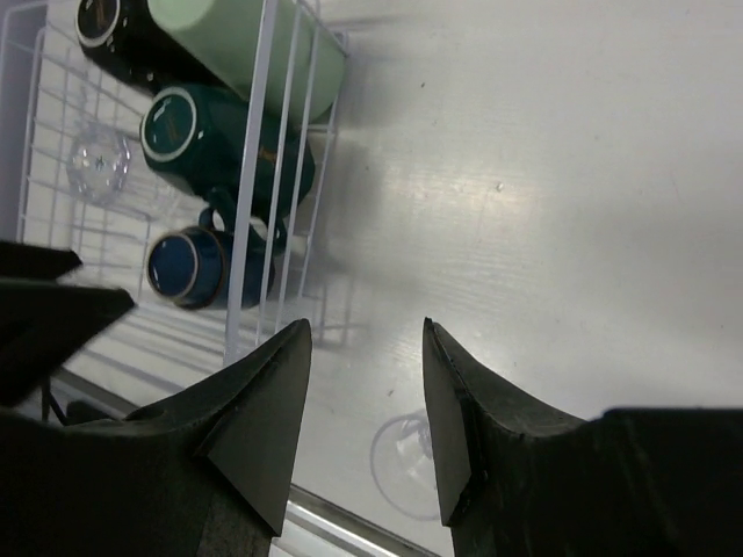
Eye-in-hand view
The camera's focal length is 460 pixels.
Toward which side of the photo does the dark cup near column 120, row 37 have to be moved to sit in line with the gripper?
Right.
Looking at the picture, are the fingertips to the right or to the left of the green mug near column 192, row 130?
Right.
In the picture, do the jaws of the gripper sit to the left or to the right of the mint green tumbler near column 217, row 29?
Right.
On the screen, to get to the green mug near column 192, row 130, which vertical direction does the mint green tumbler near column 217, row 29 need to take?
Down.
